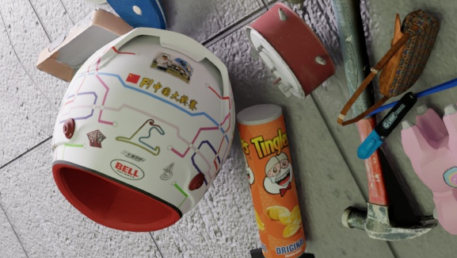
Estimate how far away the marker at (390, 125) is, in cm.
82.8
